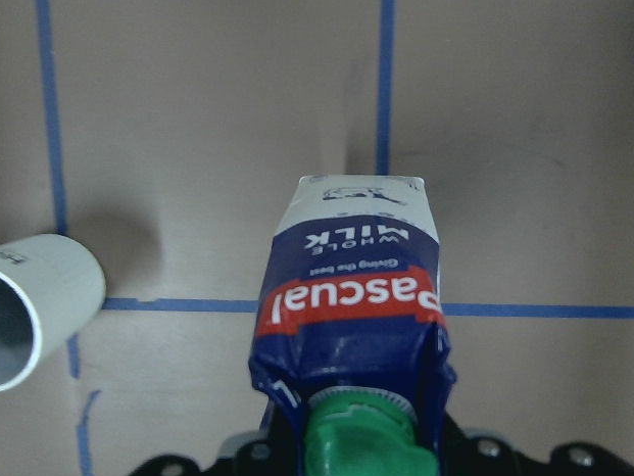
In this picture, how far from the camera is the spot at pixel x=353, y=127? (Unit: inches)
13.6 in
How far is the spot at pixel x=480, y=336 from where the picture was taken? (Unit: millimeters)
374 mm
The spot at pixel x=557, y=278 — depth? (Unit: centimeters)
36.3 cm
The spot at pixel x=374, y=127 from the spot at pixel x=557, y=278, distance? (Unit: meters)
0.182 m
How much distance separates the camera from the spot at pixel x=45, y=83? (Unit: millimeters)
344 mm
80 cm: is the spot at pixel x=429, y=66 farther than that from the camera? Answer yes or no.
no
